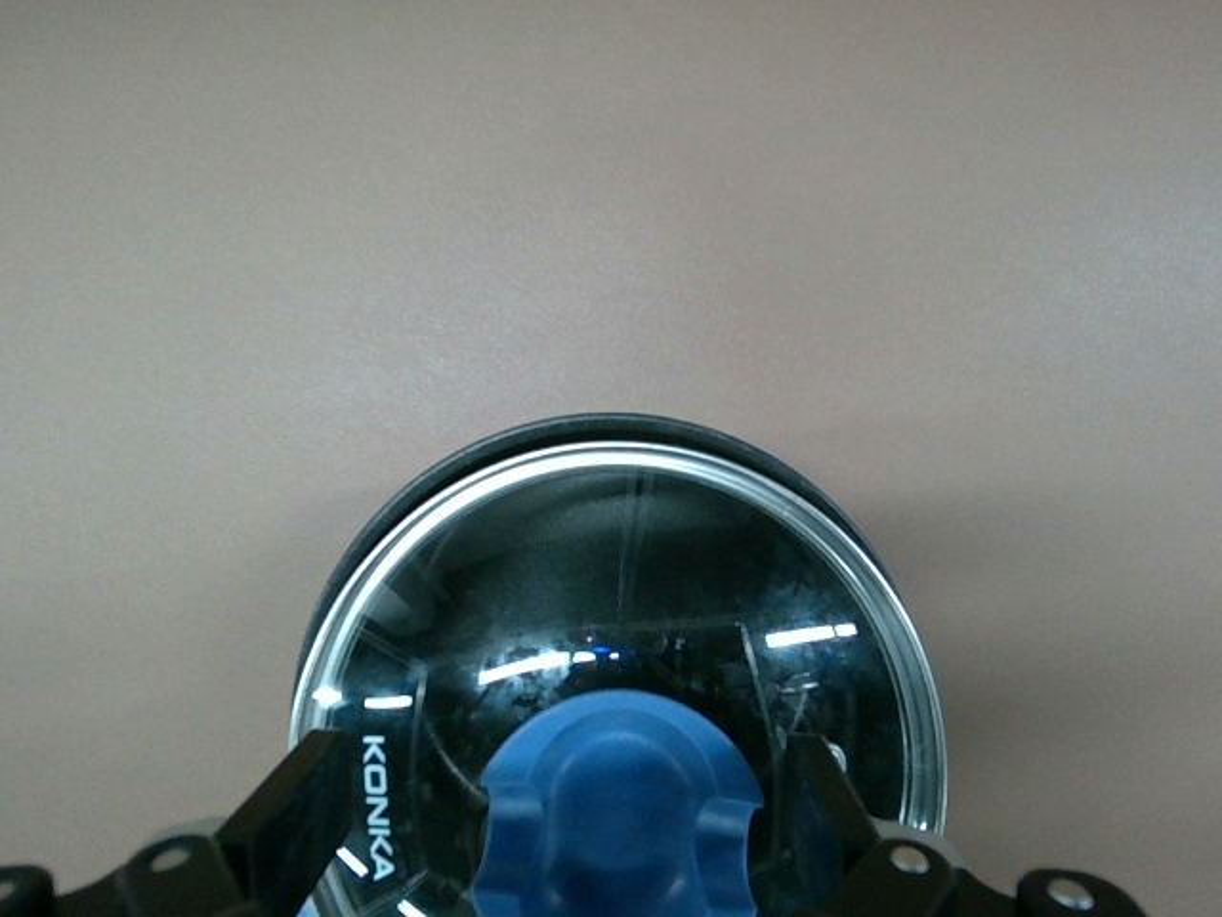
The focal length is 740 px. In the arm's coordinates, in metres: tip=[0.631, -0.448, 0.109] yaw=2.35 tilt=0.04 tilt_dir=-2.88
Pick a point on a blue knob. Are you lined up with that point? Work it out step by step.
Blue knob: pixel (623, 812)
Spot straight below the gripper: (570, 746)
Gap right in the picture ≈ 0.011 m
Gap up in the picture ≈ -0.005 m
Picture right, in the arm's axes = (cos(yaw), sin(yaw)) = (cos(2.35), sin(2.35)) = (-0.703, 0.711)
Picture up, in the arm's axes = (-sin(yaw), cos(yaw)) = (-0.711, -0.703)
Move = gap right × picture right + gap up × picture up = 0.011 × (-0.703, 0.711) + (-0.005) × (-0.711, -0.703) = (-0.004, 0.011) m
Goal = tip + move = (0.631, -0.448) + (-0.004, 0.011) = (0.627, -0.437) m
Length of the move = √((-0.004)² + 0.011²) = 0.012 m
Lined up (within 0.02 m)? 0.012 < 0.02, so yes
